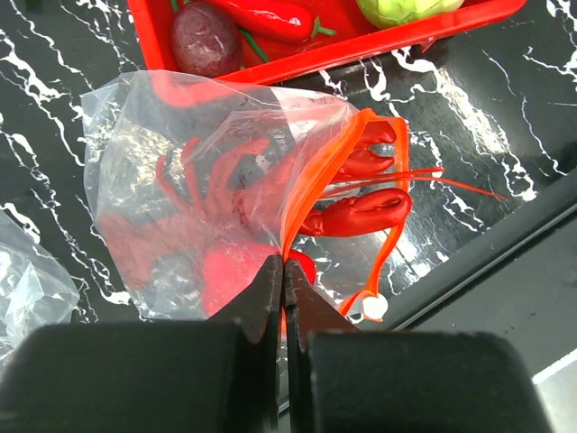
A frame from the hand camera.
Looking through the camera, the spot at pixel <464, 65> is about 33.6 cm away.
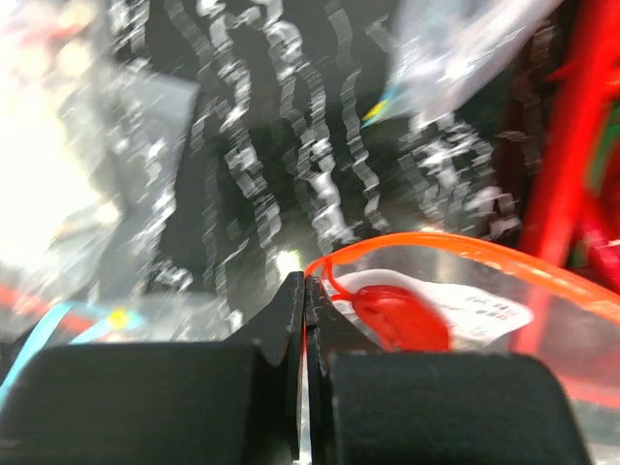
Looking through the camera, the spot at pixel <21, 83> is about 31.5 cm away.
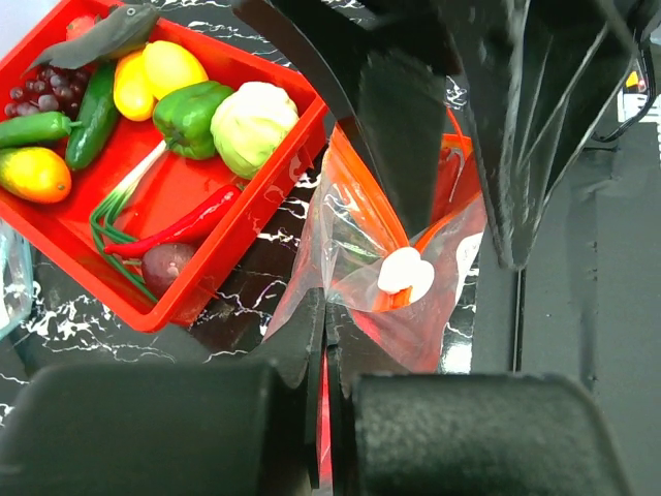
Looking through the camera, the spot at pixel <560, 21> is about 11.8 cm away.
